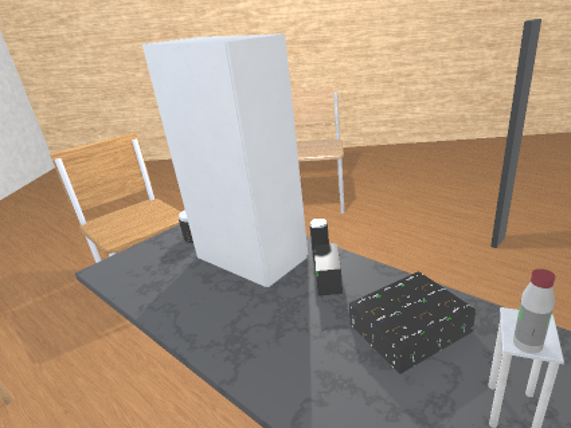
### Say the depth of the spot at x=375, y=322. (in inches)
34.0

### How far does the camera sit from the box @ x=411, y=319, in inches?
33.7

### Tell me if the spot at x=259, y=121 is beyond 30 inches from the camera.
Yes.

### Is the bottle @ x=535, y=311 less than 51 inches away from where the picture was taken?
Yes.

